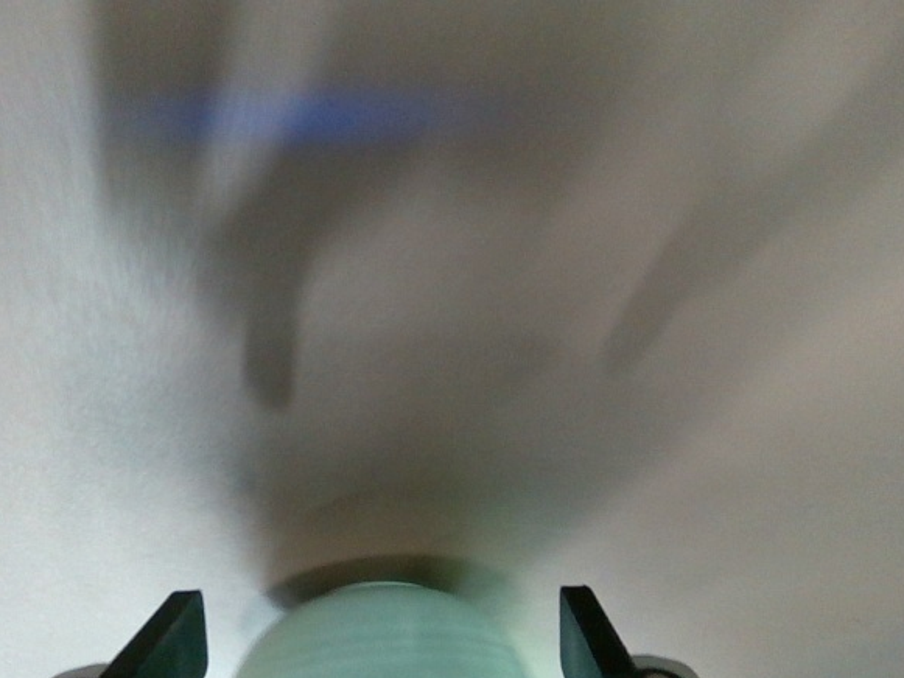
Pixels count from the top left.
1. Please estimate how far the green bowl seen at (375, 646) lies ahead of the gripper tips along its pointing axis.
about 0.048m
